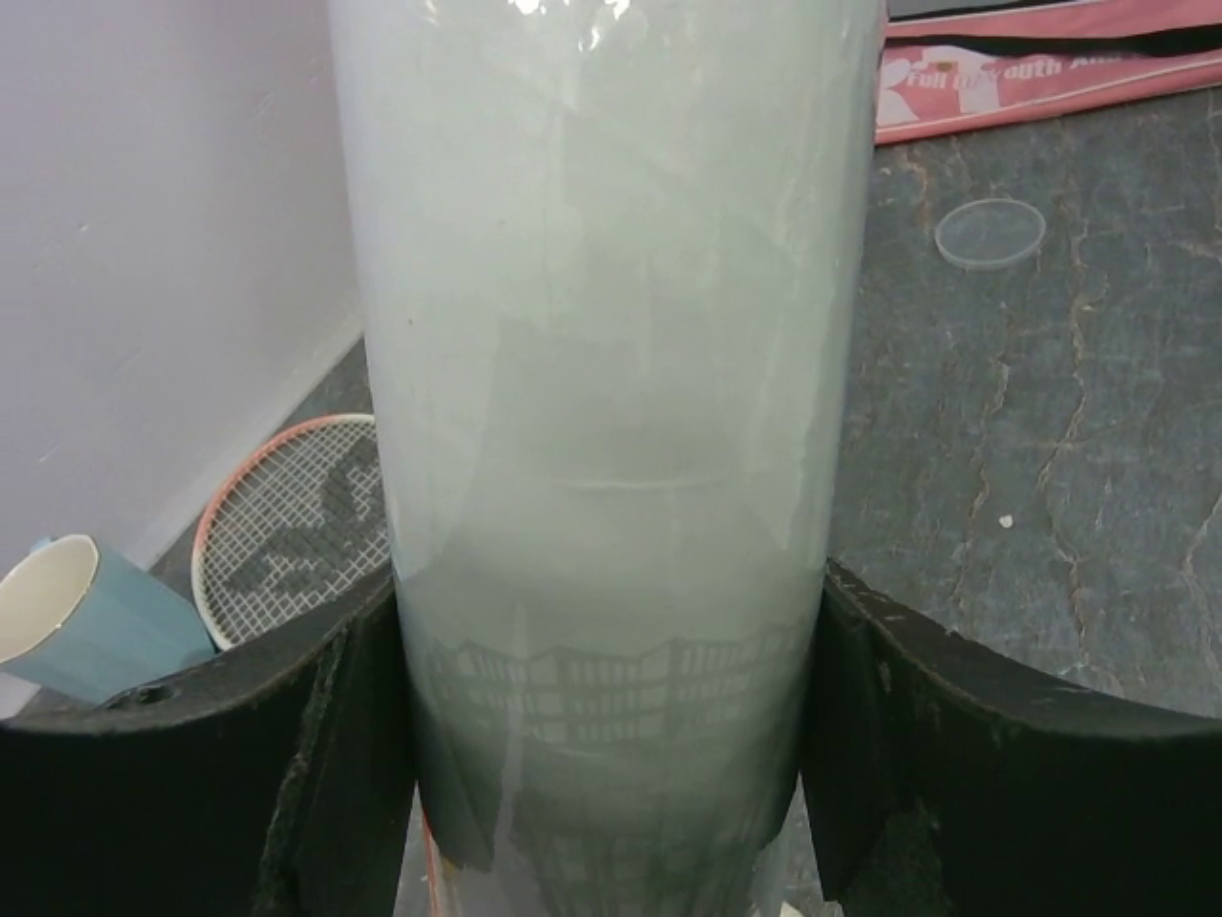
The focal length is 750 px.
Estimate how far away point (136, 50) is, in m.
0.517
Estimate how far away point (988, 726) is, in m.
0.066
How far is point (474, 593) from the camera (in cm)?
9.1
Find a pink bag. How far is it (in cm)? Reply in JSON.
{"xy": [1070, 79], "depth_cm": 55.2}
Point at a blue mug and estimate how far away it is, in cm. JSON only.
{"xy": [77, 616], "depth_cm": 40.8}
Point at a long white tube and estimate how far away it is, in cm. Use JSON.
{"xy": [611, 344], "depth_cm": 7.8}
